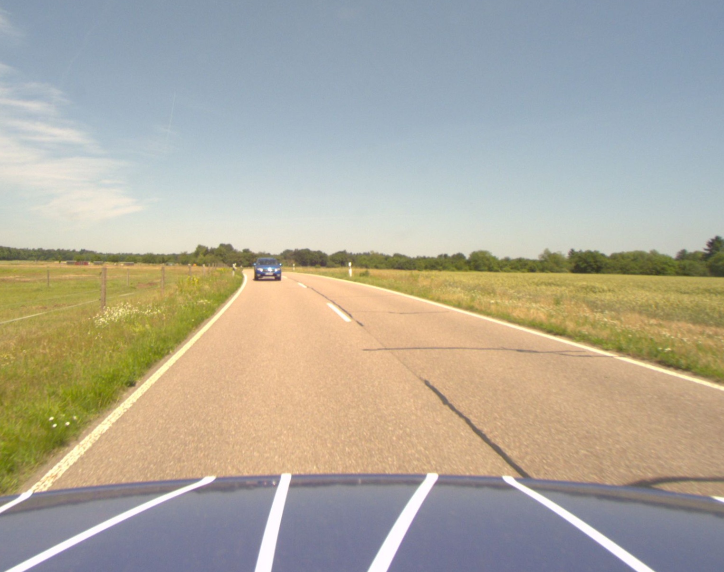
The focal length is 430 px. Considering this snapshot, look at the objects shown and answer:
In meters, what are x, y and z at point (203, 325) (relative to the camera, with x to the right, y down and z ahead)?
(-3.81, 0.94, 9.80)

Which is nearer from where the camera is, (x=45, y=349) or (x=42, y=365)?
(x=42, y=365)

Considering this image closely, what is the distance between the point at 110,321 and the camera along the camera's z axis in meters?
9.02

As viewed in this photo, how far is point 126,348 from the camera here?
6.65m

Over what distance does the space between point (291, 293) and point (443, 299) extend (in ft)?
23.3

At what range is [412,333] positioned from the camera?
9.38 metres

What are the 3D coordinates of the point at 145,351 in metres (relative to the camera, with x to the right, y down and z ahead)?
(-3.44, 1.04, 6.42)

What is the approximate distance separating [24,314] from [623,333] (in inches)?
732

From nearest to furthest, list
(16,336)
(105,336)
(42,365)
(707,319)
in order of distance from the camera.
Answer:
(42,365) < (105,336) < (16,336) < (707,319)

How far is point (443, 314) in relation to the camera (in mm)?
12407

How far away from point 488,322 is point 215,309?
7166mm

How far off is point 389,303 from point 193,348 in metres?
8.48

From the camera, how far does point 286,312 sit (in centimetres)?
1240

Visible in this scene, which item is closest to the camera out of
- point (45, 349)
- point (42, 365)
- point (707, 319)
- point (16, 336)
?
point (42, 365)

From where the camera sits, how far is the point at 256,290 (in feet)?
65.5

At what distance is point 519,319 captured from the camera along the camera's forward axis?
34.7 feet

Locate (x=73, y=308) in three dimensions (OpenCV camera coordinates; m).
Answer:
(-11.95, 0.97, 16.16)

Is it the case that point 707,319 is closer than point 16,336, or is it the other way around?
point 16,336

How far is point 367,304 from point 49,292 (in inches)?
887

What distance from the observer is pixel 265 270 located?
27.4m

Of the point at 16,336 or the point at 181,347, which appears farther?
the point at 16,336

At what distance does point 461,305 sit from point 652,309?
785cm

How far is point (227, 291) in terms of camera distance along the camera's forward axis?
16568 millimetres
